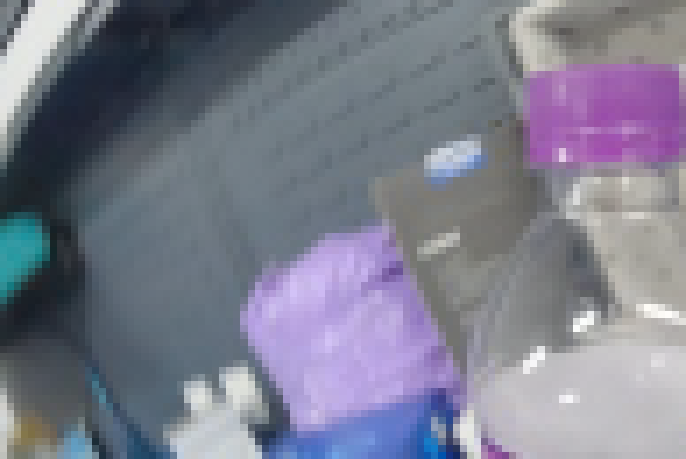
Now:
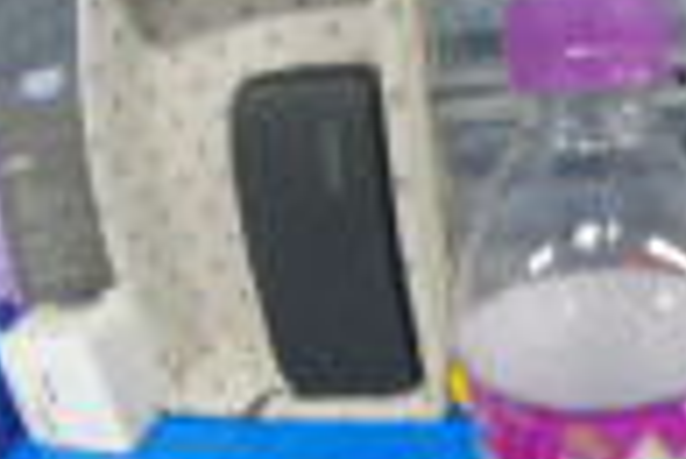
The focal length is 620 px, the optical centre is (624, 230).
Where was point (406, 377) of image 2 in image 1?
out of view
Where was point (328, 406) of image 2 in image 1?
out of view
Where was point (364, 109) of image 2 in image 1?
out of view
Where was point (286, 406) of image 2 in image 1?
out of view
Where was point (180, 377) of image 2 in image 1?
out of view
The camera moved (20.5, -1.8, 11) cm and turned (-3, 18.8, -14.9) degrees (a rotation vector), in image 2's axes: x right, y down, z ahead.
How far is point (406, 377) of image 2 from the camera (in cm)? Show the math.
Match in image 1: out of view, so can't triangulate
Depth by eye ~ 37.7 cm
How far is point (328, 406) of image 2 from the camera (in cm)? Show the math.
Match in image 1: out of view, so can't triangulate
Depth by eye ~ 37.7 cm
